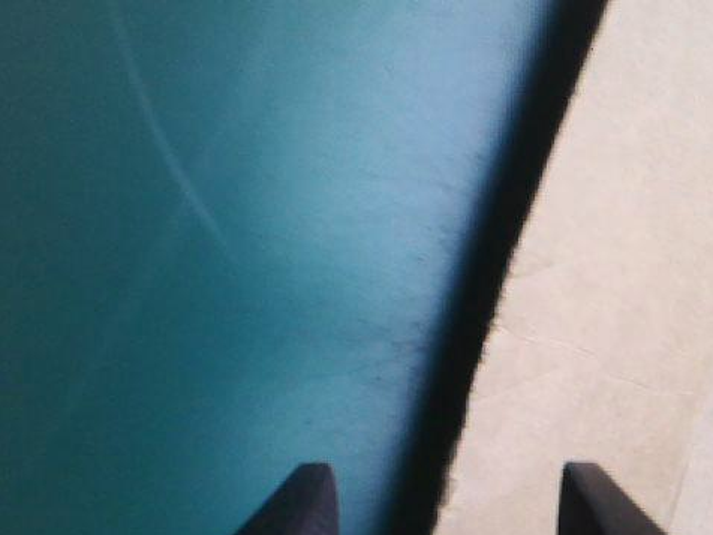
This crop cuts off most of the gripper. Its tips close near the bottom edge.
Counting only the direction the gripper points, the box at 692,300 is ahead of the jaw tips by 144 millimeters.
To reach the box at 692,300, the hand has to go right.
